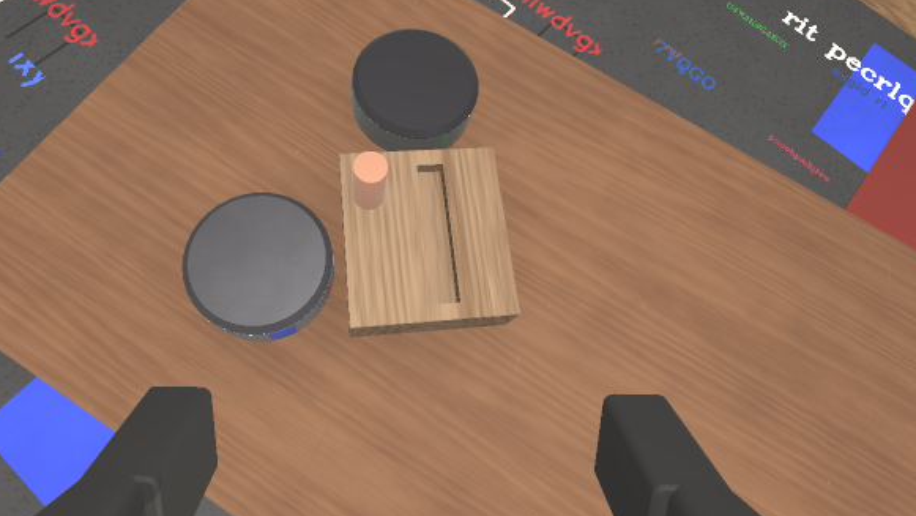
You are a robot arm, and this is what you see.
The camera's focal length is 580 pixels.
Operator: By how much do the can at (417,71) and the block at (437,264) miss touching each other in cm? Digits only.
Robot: 1
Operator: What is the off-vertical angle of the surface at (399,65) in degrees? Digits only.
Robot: 90
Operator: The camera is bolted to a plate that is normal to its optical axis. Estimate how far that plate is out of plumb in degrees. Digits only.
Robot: 71
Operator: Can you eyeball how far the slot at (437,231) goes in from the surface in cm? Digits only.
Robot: 1
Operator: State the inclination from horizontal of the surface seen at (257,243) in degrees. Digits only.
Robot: 0
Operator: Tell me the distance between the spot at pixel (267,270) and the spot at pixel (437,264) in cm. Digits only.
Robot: 10
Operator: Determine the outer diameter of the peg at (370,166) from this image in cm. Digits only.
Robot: 2
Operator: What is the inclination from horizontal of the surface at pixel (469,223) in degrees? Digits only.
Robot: 0
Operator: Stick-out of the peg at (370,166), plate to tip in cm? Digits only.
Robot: 4
